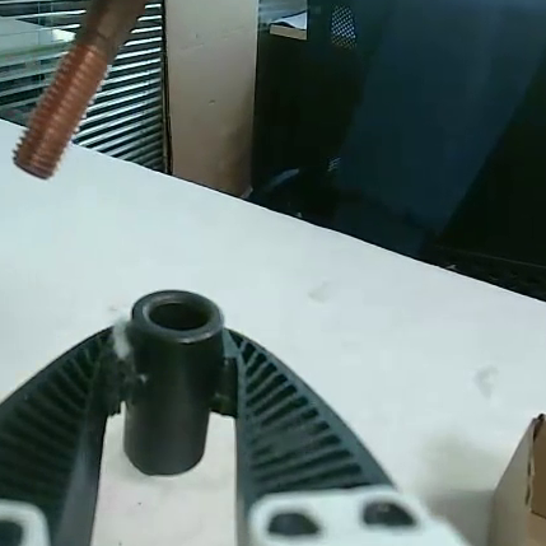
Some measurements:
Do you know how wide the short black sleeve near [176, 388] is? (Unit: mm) Looks like 21 mm.
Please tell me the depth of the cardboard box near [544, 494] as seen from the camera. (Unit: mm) Maybe 249 mm.
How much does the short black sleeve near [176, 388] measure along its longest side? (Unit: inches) I'd guess 1.6 in.
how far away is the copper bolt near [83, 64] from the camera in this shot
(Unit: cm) Around 10.8 cm.
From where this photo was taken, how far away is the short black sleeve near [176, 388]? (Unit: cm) Depth: 11.7 cm.
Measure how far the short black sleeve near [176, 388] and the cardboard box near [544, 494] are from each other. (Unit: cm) Roughly 21.9 cm in a straight line.
